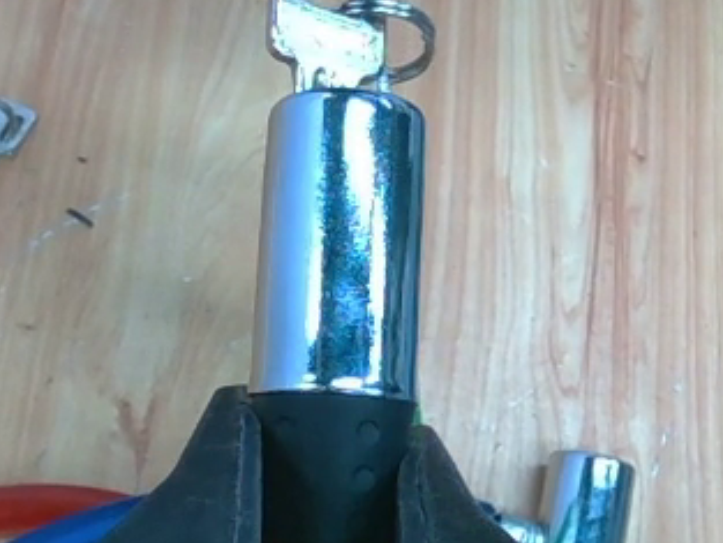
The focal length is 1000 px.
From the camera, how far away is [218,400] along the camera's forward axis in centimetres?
12.8

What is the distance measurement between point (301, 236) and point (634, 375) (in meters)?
0.209

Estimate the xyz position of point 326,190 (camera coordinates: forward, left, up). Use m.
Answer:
(0.124, 0.004, 0.010)

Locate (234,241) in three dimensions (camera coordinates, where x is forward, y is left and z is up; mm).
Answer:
(314, 40, 9)

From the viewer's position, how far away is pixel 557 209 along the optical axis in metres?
0.325

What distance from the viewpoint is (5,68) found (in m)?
0.330

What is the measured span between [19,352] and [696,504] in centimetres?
20.8

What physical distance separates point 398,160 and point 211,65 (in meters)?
0.221

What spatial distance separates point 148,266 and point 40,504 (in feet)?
0.258

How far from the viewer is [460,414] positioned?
11.82 inches

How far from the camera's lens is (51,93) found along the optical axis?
0.328m

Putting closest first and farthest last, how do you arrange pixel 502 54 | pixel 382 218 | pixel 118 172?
1. pixel 382 218
2. pixel 118 172
3. pixel 502 54

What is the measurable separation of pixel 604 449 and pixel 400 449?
0.193m

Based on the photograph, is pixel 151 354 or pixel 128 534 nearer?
pixel 128 534

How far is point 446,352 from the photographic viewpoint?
1.007 feet

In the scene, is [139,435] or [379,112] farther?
[139,435]

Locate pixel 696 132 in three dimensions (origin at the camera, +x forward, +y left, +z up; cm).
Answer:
(33.8, -11.2, 4.6)

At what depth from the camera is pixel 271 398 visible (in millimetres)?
121

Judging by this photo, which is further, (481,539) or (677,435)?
(677,435)

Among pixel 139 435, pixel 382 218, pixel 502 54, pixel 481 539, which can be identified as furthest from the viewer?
pixel 502 54

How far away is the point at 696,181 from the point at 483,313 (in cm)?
8.7

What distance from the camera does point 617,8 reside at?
1.156 feet

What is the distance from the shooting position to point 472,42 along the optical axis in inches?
13.55
